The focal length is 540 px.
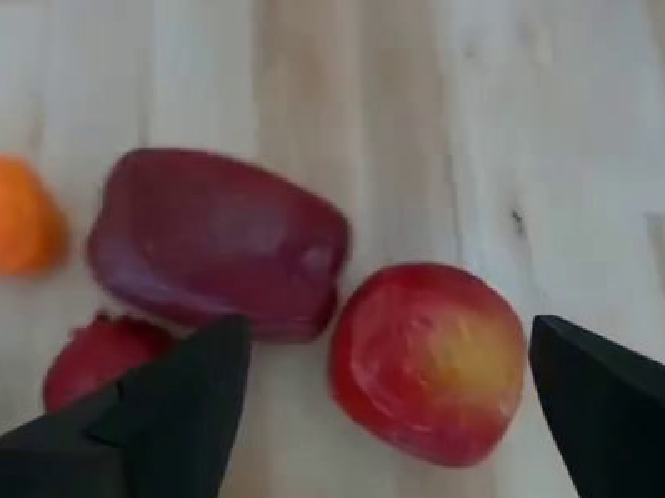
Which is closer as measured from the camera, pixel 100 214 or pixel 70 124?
pixel 100 214

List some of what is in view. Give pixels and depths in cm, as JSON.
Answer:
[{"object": "red fruit", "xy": [427, 363], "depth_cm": 14.5}]

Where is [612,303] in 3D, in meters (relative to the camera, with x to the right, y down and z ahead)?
(0.108, 0.021, 0.206)

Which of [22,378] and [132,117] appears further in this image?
[132,117]

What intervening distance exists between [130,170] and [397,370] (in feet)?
0.315

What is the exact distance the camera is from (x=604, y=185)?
217mm

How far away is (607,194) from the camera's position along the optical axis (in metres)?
0.216

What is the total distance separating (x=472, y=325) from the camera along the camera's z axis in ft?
0.493

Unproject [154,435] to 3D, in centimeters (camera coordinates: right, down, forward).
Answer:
(-2.2, 2.3, 6.6)

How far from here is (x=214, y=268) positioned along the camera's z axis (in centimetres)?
15.2

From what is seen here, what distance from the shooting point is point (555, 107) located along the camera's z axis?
22.5 cm

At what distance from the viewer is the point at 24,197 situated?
7.09 inches

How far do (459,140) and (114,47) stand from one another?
150mm

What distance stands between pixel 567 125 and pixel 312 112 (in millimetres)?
106

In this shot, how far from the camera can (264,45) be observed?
0.230m

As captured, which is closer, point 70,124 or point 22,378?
point 22,378

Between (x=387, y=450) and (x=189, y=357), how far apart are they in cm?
12.9

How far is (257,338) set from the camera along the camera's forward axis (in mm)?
162
